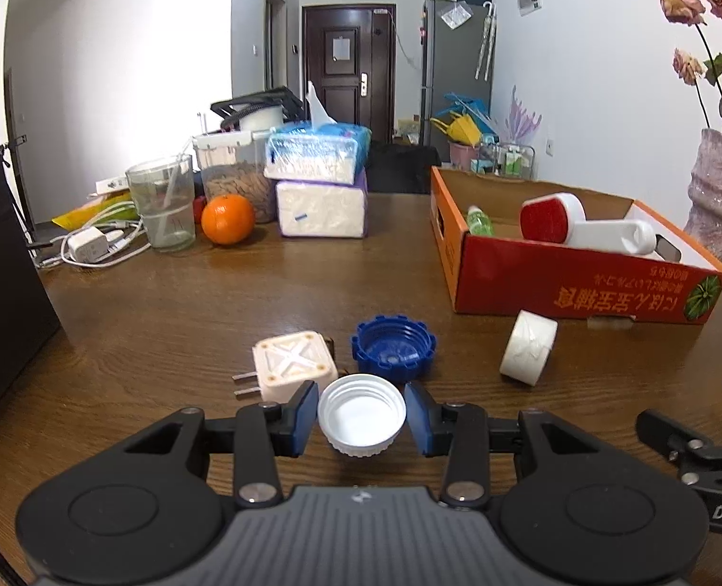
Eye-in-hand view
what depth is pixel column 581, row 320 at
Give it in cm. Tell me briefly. From the lens, pixel column 581, row 320 is about 27.8 cm away.
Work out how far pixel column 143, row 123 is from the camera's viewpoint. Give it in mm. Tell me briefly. From the viewpoint of this photo, pixel column 143, row 123 is 2272 mm away.
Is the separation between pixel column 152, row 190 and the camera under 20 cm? No.
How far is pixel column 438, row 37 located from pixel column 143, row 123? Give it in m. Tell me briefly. Pixel column 143, row 123 lies at a distance from pixel column 438, row 37 of about 2.512 m.
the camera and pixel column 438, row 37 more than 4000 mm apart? No.
